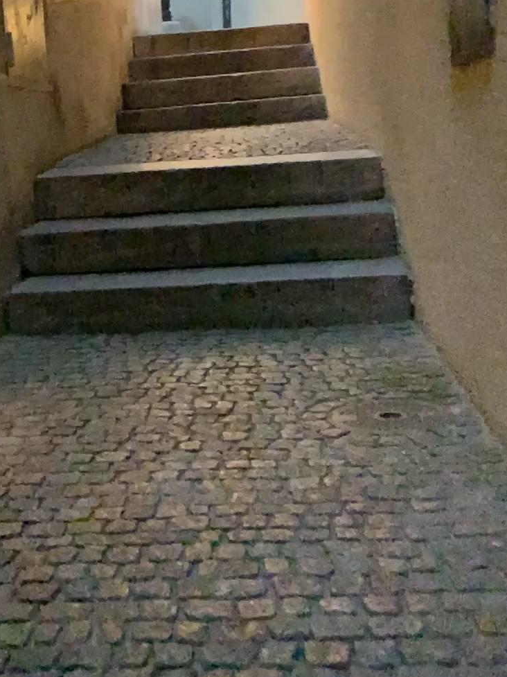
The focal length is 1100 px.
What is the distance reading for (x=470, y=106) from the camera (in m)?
2.55

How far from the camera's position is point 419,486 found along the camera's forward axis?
2.15 meters

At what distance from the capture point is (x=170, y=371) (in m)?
3.12

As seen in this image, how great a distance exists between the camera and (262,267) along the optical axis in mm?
3902

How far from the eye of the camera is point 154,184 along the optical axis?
14.5 feet

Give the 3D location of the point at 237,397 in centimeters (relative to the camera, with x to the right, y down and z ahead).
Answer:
(-4, 15, 283)

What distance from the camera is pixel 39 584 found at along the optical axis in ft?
5.87

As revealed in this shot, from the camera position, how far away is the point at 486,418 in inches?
101

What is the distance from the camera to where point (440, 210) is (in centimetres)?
314

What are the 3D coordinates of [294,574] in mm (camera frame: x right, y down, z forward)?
(62, 367, 1796)

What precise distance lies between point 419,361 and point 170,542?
139 cm

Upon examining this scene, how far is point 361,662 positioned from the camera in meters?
1.52

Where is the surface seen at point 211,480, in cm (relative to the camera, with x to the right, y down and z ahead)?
(-9, 28, 224)
